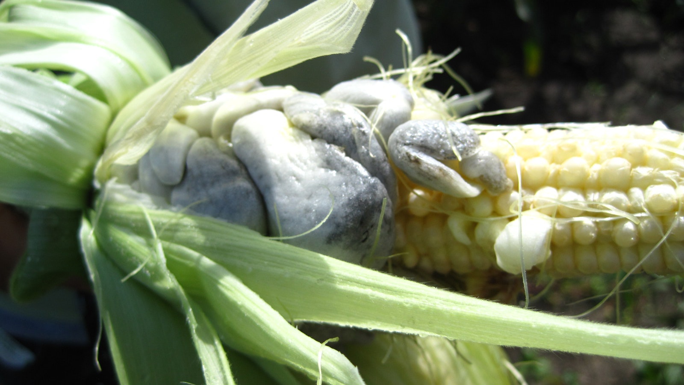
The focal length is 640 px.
the white fungal growth at pixel x=313, y=189 depth (meters) = 0.165
